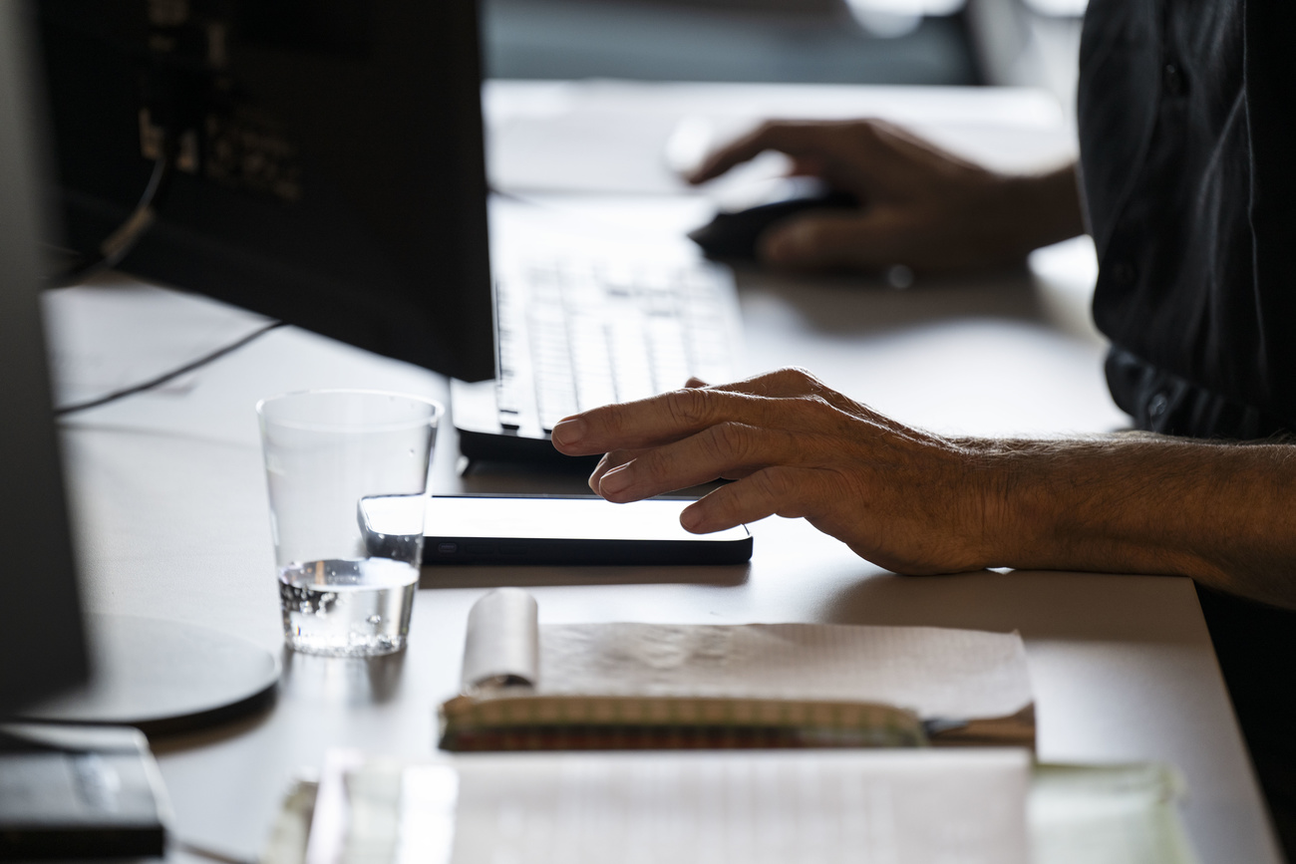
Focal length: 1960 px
(1) Which of the smartphone and the monitor stand is at the front, depth-wise?
[A] the smartphone [B] the monitor stand
Solution: B
(2) When you look at this picture and think about how far things are from the camera, which would you say is nearer, the drinking glass or the keyboard?
[A] the drinking glass [B] the keyboard
Solution: A
